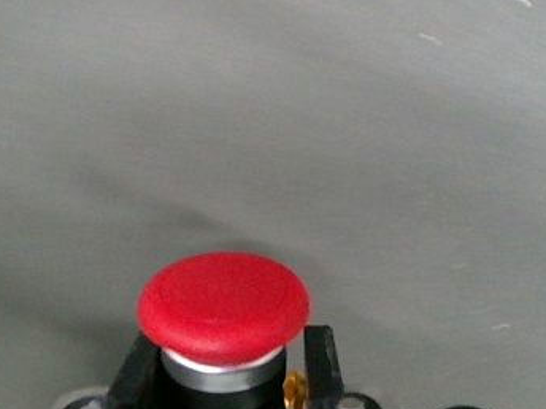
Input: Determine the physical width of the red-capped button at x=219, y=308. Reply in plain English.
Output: The red-capped button at x=219, y=308 has a width of 3.6 centimeters.
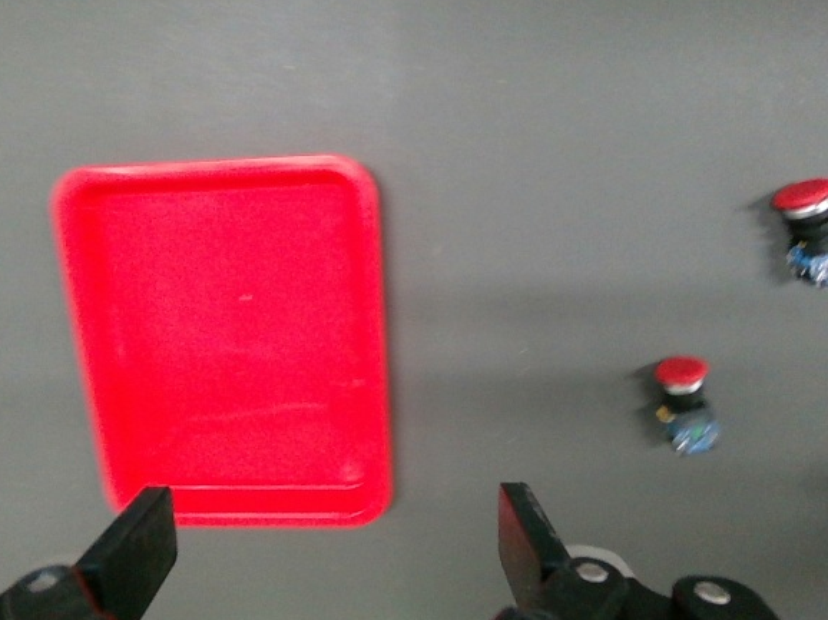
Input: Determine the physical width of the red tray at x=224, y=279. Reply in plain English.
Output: The red tray at x=224, y=279 has a width of 26.9 centimeters.
